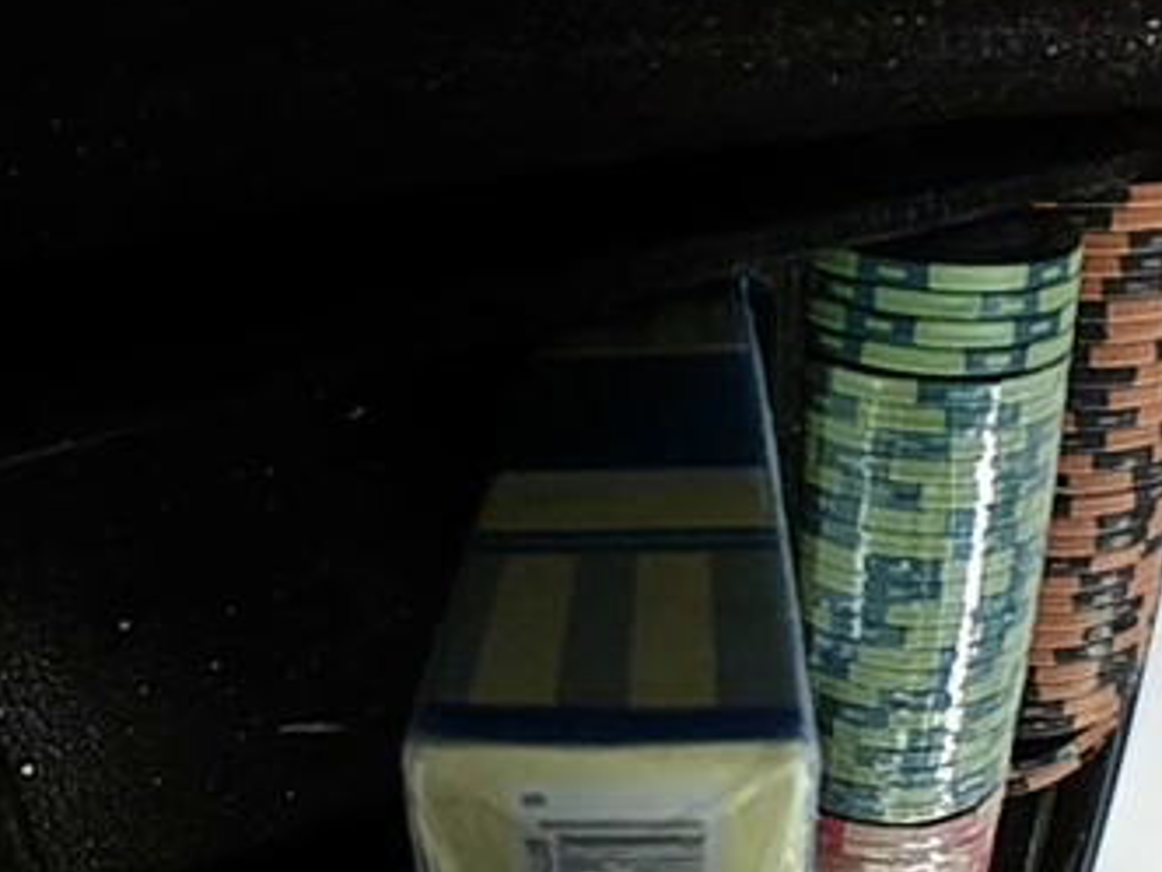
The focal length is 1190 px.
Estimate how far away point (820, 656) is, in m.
0.154
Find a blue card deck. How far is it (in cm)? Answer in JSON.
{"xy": [614, 856], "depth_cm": 5.7}
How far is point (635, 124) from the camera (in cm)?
10.0
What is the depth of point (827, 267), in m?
0.137
